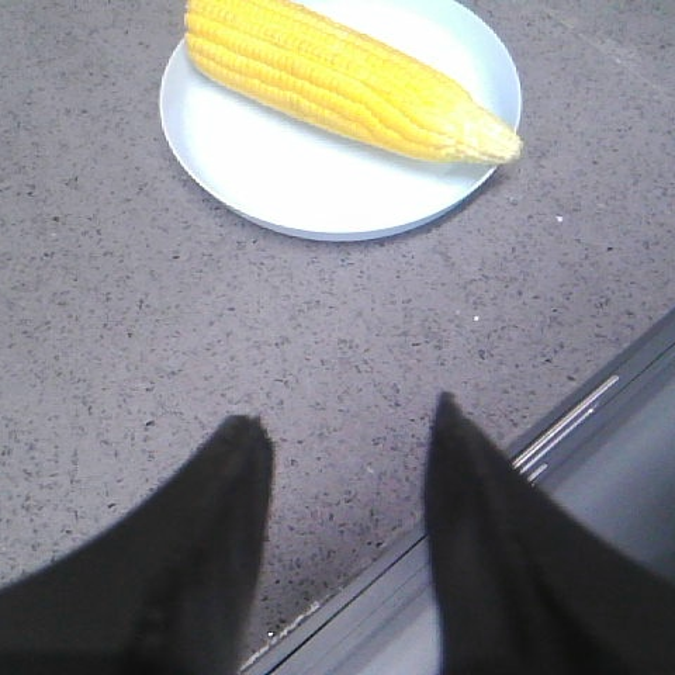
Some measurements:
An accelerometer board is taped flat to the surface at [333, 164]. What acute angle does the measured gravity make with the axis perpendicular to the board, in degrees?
1

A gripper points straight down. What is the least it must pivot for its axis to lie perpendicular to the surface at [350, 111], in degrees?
67

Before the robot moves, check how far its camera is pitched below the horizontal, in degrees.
63

